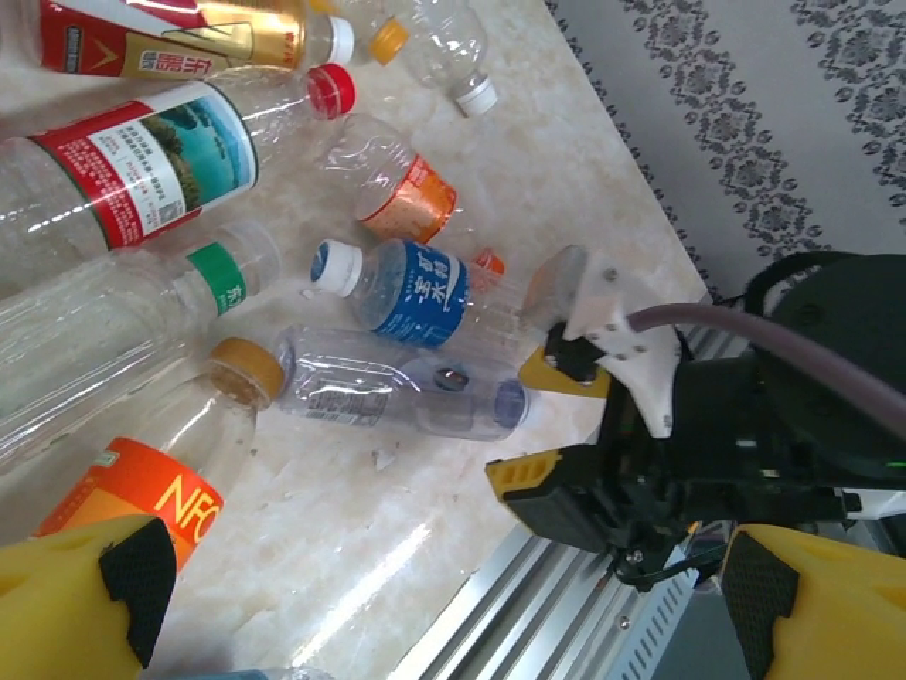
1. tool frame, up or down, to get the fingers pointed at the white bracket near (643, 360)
Down
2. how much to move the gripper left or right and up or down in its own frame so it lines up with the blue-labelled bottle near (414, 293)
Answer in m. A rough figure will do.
0.02 meters to the left; 0.04 meters down
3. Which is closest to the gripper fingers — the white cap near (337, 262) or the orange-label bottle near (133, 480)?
The orange-label bottle
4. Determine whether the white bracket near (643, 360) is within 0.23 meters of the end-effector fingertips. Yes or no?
Yes
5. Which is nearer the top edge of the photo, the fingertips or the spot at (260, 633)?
The fingertips
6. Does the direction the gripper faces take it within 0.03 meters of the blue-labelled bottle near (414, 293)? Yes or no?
No
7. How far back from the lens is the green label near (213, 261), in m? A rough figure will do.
0.28 meters
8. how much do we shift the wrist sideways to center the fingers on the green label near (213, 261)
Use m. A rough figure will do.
0.12 meters to the left
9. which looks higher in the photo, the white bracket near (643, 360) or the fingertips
The white bracket near (643, 360)
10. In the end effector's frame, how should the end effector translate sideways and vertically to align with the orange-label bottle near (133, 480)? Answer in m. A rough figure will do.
0.13 meters to the left; 0.08 meters down
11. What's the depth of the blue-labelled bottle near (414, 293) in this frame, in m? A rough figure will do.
0.33 meters
